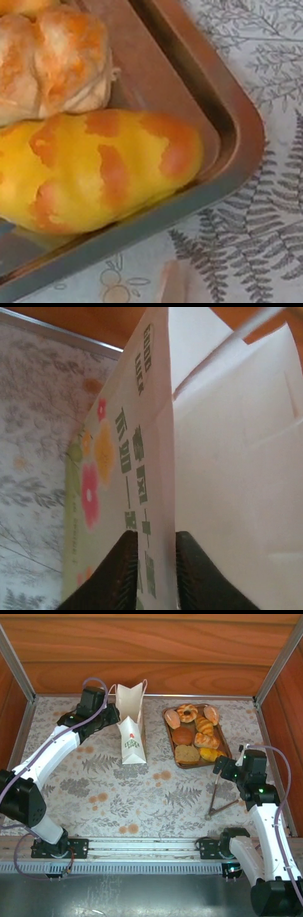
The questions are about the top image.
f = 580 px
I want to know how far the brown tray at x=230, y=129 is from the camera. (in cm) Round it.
30 cm

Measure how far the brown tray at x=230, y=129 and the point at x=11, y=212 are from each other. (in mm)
113 mm

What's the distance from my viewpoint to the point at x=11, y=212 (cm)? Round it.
27 cm

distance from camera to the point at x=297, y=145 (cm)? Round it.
30 cm

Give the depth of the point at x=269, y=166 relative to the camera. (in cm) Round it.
30 cm

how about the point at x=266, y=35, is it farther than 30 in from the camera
no

